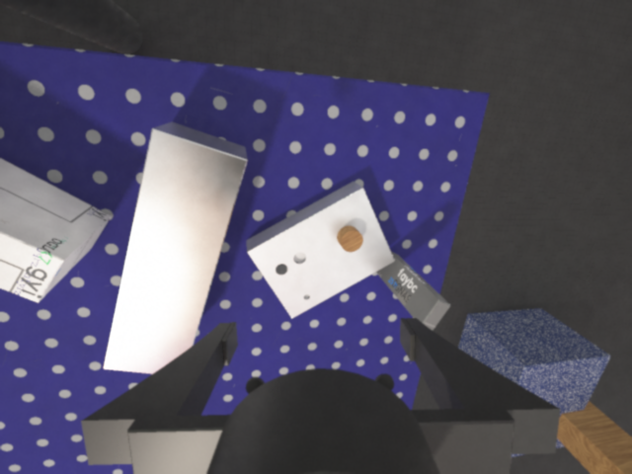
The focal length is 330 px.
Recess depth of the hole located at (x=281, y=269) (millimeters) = 22
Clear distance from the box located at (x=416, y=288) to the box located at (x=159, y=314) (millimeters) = 182
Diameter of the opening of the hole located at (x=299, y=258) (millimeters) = 13
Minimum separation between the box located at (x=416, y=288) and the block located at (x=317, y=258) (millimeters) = 4
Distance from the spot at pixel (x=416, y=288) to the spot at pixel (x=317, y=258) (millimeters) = 101
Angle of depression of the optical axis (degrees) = 64
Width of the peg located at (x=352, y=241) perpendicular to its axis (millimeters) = 23
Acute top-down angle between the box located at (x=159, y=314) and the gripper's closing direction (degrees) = 68
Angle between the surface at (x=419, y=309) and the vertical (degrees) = 0
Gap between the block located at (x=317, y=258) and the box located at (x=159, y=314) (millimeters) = 27
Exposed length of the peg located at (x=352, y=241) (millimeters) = 14
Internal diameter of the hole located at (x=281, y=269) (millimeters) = 13
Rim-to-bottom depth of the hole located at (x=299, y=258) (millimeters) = 6
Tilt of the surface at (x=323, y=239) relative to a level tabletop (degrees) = 0
